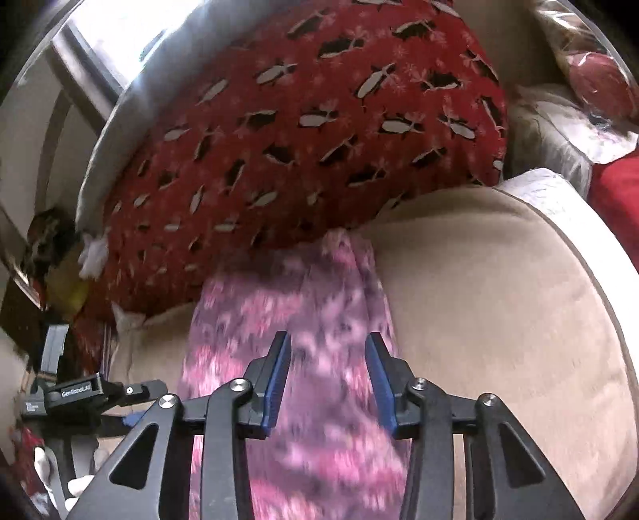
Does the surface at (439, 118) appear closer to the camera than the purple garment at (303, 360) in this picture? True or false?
false
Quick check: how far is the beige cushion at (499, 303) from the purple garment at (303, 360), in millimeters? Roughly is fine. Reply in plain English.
Around 146 mm, point to point.
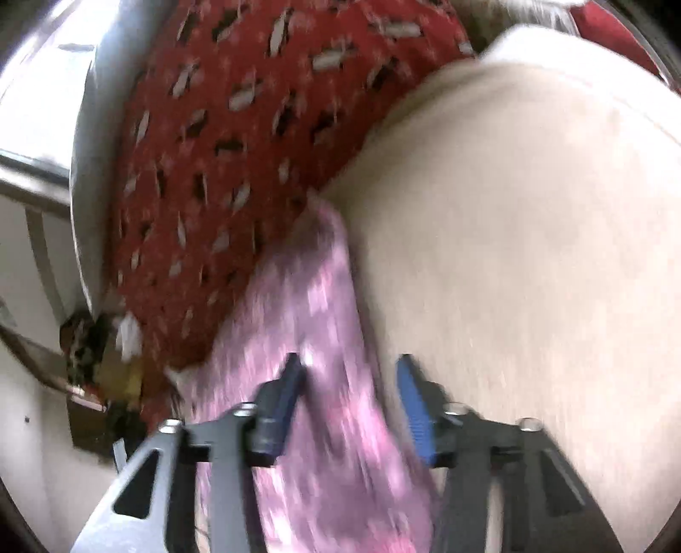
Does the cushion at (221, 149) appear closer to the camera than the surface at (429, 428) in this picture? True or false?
false
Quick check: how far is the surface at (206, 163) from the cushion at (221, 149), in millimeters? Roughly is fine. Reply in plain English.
Around 27 mm, point to point.
